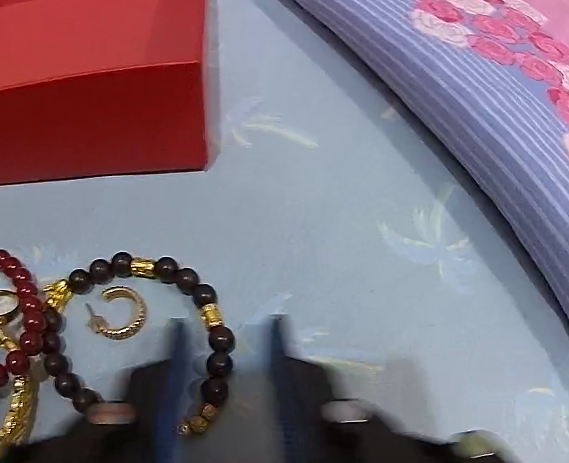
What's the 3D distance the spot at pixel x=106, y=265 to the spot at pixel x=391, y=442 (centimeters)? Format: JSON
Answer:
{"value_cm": 10.4}
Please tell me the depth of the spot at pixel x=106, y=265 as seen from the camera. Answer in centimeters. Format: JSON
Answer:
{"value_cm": 13.2}
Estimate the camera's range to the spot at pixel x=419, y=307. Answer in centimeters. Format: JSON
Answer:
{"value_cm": 13.7}
